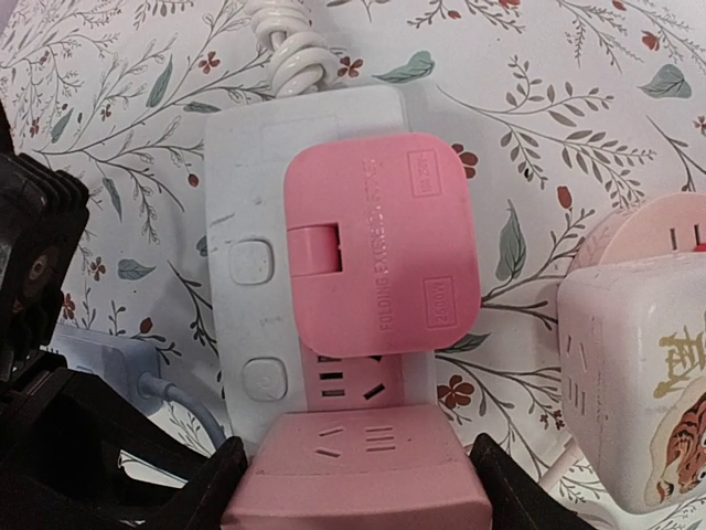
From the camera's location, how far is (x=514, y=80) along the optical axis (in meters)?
0.14

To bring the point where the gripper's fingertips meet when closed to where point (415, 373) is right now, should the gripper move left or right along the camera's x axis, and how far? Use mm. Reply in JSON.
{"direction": "right", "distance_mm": 19}

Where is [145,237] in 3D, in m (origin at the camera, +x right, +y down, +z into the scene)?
(-0.116, -0.014, 0.187)

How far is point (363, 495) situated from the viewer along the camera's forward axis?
7.0 cm

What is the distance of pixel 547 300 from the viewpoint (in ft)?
0.46

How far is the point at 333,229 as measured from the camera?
11.1 cm

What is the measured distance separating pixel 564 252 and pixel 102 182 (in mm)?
256

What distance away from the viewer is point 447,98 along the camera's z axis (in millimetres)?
150

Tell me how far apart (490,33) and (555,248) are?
0.10 metres

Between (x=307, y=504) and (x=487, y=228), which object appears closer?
(x=307, y=504)

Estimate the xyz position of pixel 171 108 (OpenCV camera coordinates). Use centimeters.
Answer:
(-10.4, -8.8, 18.4)

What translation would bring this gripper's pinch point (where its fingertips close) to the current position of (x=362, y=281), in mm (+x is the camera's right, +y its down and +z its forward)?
(1, -48, 15)

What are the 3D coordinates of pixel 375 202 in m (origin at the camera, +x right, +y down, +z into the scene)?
(0.006, -0.018, 0.108)

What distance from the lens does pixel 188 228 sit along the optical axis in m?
0.18

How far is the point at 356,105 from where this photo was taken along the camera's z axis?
12.5cm

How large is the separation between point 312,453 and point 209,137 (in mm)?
115

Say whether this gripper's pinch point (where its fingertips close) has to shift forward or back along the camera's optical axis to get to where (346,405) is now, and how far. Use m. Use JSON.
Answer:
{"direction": "forward", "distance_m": 0.031}

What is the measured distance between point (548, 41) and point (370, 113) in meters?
0.10

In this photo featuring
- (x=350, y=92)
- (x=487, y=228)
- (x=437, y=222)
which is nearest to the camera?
(x=437, y=222)

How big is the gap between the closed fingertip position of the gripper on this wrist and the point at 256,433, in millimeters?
51

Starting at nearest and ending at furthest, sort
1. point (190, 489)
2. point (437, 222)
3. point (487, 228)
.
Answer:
point (190, 489) → point (437, 222) → point (487, 228)

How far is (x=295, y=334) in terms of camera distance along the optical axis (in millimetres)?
126

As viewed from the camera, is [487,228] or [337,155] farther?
[487,228]

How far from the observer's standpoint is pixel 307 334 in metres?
0.11

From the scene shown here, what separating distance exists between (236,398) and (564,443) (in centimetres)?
14.0

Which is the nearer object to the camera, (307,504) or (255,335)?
(307,504)

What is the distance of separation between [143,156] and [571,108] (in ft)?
0.73
